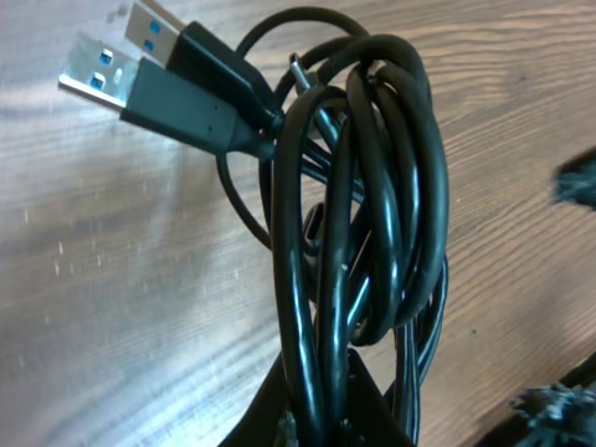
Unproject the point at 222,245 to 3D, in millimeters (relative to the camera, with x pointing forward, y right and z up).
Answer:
(259, -47, -14)

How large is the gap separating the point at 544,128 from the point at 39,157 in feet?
1.331

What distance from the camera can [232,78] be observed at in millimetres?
99

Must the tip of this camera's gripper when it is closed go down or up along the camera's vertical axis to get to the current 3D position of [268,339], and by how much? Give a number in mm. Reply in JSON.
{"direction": "down", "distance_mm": 45}

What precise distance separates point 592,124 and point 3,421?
0.539 metres

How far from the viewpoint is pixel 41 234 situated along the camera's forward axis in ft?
0.728

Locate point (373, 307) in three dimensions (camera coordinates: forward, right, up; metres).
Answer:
(0.079, 0.015, -0.017)

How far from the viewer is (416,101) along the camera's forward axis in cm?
7.9

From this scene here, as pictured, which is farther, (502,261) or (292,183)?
(502,261)

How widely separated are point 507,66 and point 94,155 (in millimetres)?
336

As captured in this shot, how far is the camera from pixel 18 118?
0.704ft

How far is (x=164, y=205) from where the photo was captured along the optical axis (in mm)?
245

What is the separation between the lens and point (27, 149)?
0.712ft

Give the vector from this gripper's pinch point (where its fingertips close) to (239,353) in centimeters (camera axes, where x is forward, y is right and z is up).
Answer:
(17.3, -4.4, -5.1)

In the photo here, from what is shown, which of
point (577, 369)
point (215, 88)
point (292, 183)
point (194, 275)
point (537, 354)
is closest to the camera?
point (292, 183)

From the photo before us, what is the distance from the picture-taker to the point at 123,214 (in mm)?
236

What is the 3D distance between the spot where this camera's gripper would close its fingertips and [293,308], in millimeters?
36

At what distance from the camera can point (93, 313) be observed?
234mm

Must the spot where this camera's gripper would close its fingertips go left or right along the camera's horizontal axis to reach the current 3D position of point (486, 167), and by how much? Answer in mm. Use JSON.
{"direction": "right", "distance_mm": 160}

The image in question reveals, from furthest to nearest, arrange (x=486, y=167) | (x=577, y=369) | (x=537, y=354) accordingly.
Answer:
(x=577, y=369)
(x=537, y=354)
(x=486, y=167)

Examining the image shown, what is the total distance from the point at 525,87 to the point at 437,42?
0.109 metres

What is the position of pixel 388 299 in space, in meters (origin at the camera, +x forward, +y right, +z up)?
(0.076, 0.017, -0.015)

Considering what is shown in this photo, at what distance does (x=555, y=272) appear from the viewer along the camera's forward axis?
391mm

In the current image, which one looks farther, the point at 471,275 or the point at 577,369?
the point at 577,369

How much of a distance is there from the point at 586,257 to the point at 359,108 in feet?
1.473

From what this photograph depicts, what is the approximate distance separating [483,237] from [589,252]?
0.533ft

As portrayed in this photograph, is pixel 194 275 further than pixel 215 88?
Yes
